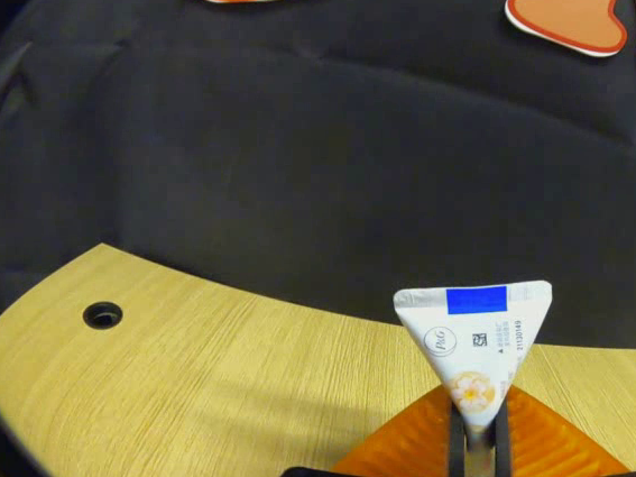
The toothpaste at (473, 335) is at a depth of 11 centimetres.
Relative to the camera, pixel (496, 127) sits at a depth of 29 centimetres.
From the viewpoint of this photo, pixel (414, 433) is 10 centimetres away.
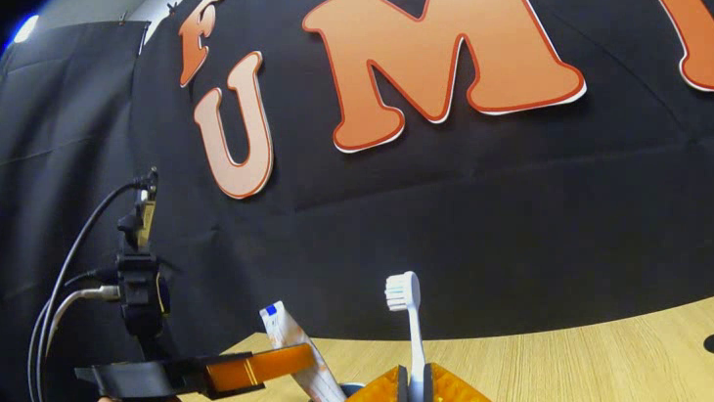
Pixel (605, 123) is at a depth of 28 centimetres.
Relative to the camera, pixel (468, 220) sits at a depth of 41 centimetres.
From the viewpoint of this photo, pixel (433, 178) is 42 centimetres away.
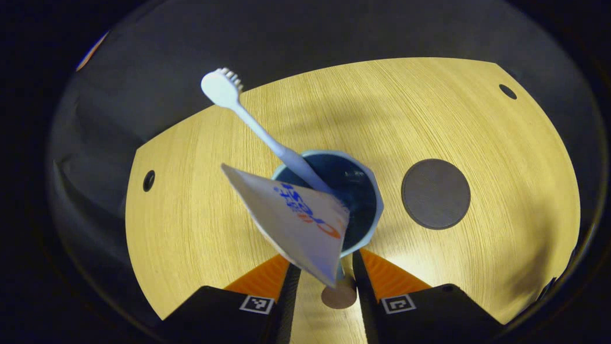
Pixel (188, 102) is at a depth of 33 centimetres.
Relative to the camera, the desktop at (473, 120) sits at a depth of 22 centimetres.
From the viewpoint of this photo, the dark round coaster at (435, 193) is 21 centimetres away.
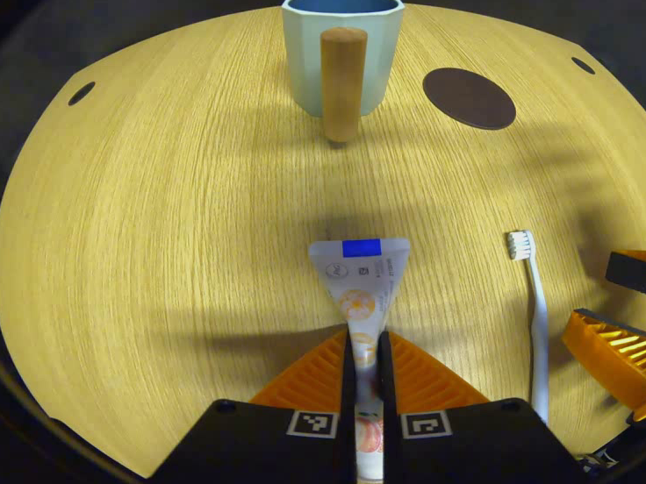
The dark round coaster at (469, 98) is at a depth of 19 centimetres.
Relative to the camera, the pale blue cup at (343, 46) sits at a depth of 10 centimetres.
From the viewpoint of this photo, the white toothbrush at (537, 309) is 14 centimetres away.
